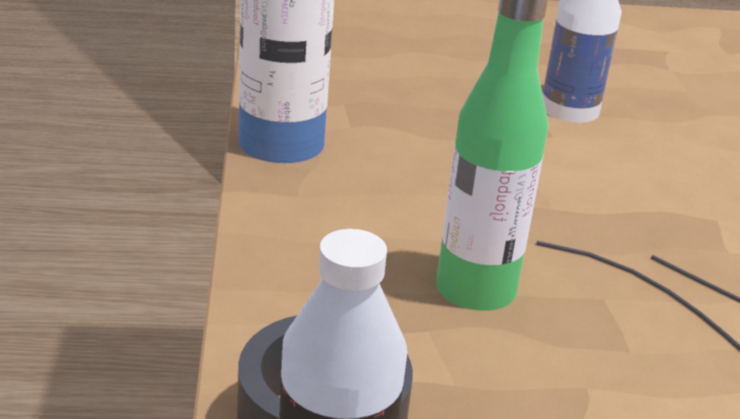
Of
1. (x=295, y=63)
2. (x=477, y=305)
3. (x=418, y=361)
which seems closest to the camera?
(x=418, y=361)

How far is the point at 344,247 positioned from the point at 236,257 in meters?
0.325

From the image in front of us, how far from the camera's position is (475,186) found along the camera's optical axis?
71.7 centimetres

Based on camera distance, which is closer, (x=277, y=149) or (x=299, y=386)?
(x=299, y=386)

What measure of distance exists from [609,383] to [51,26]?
8.210 feet

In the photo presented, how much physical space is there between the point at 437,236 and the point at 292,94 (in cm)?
17.1

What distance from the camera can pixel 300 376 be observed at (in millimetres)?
498

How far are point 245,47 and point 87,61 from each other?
6.497ft

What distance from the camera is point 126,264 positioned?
2023mm

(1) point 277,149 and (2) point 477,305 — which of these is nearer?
(2) point 477,305

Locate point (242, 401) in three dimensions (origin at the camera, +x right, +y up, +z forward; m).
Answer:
(-0.073, -0.110, 0.616)

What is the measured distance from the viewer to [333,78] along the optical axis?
1070 mm

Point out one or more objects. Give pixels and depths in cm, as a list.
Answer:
- bottle [496, 167]: 70.4 cm

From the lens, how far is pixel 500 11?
2.207ft

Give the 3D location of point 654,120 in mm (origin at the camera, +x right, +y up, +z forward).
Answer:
(278, 86, 1048)

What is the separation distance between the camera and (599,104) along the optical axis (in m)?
1.033

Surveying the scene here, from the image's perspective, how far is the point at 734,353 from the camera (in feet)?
2.454

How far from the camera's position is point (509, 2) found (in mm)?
664
